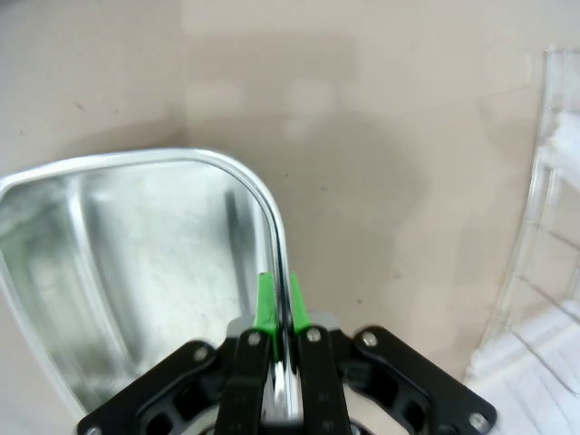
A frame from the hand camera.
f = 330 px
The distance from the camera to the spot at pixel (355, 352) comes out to 0.099m.
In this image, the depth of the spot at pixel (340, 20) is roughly 0.133m.
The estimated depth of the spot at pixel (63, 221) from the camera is 0.155m.
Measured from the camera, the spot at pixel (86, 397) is 0.202m away.
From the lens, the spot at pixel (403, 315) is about 0.197m away.
